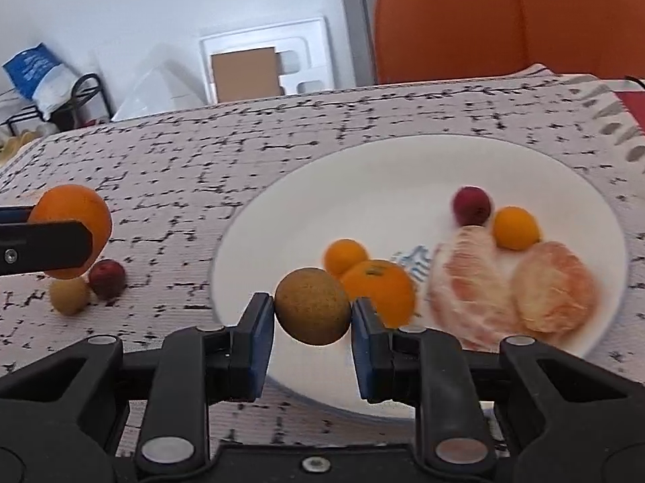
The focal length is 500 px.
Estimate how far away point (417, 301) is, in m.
0.243
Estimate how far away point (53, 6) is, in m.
1.746
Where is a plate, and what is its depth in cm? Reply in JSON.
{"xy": [275, 214], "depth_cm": 29.3}
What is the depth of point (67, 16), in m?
1.766
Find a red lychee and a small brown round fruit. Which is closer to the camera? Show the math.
Red lychee: at (471, 205), depth ≈ 27.6 cm
Small brown round fruit: at (312, 305), depth ≈ 12.7 cm
Comparison: 12.7 < 27.6
Answer: small brown round fruit
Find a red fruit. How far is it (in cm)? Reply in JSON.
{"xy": [108, 279], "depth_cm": 29.4}
